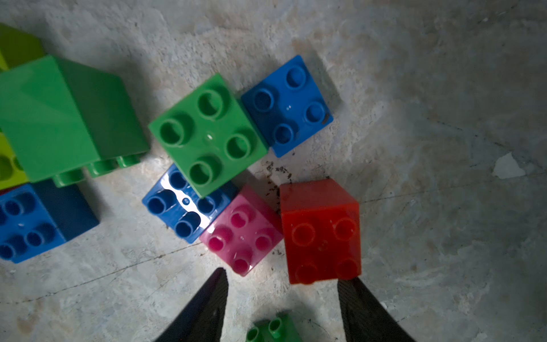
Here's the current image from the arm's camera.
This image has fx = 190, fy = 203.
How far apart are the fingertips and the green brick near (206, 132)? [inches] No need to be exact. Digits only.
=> 3
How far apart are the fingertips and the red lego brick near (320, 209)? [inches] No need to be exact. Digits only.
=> 2
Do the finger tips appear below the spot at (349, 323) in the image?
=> no
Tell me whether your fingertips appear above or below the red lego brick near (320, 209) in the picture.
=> below
